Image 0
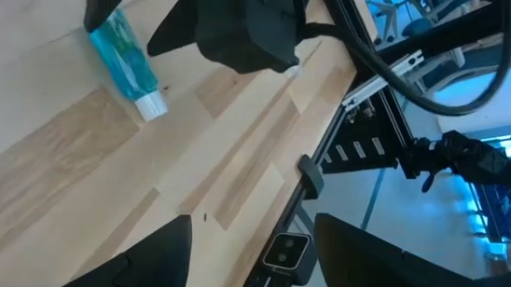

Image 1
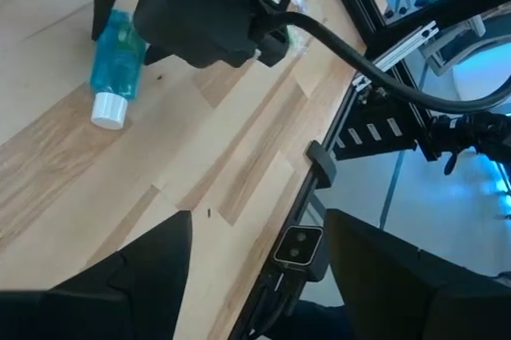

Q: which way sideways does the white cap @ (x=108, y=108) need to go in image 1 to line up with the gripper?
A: Right
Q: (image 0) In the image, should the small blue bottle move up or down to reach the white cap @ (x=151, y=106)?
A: Down
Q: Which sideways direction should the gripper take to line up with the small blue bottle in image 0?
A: Left
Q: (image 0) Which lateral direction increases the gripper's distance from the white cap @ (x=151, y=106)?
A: Right
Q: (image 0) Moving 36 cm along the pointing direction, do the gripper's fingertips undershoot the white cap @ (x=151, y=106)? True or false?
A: False
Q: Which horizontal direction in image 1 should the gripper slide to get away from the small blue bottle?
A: Right
